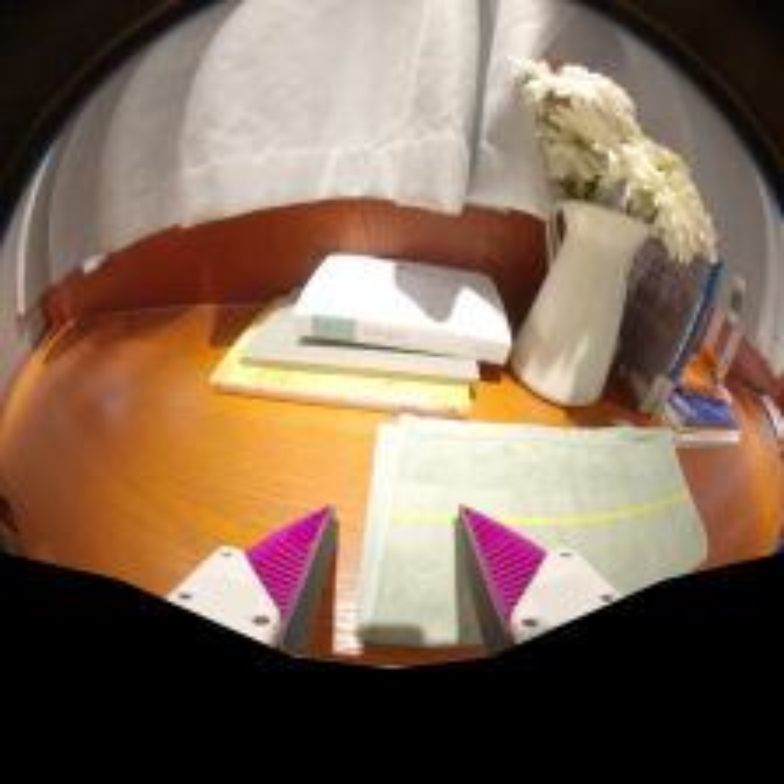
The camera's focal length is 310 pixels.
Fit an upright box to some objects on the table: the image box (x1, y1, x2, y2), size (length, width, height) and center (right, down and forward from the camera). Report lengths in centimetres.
yellow book: [210, 298, 472, 420]; [27.2, 9.1, 1.9]; [-5.8, -1.8, 31.6] cm

